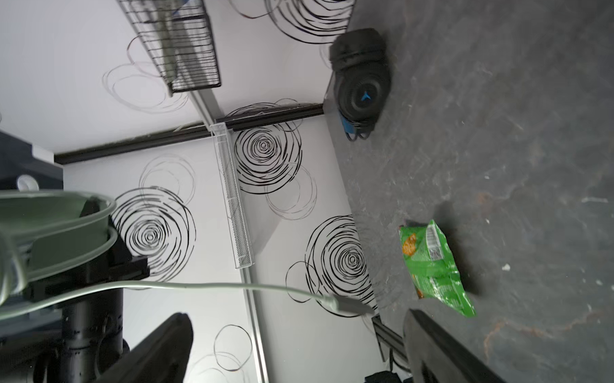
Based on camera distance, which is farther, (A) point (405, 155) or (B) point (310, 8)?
(B) point (310, 8)

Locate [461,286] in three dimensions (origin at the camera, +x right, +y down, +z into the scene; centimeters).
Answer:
(21.3, 12.3, 32.5)

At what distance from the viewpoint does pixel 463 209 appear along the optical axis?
32.9cm

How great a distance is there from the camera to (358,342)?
749 mm

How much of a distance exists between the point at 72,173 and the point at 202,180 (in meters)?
0.443

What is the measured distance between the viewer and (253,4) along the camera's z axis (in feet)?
1.636

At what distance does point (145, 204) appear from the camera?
2.502 feet

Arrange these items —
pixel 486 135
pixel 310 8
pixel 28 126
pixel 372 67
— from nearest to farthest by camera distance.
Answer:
pixel 486 135
pixel 372 67
pixel 310 8
pixel 28 126

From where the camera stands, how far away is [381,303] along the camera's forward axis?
0.674 meters

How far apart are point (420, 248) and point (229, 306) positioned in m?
0.612

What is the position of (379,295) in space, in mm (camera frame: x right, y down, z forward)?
(210, 288, 677)

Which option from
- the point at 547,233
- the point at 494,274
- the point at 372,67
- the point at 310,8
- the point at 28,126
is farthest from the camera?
the point at 28,126

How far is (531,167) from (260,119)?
777 mm

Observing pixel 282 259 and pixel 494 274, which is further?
pixel 282 259

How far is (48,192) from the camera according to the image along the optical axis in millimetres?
247

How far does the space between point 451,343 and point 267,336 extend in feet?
2.543

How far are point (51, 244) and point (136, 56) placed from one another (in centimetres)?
49.1

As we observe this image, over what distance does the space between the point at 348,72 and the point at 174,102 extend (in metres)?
0.567

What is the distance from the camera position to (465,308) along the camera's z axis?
1.058 ft

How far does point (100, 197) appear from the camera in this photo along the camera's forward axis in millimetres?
266

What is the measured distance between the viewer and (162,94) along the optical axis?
0.649m

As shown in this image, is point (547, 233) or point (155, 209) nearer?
point (547, 233)

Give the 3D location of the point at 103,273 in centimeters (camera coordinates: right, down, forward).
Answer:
(-23.6, 8.9, 25.2)
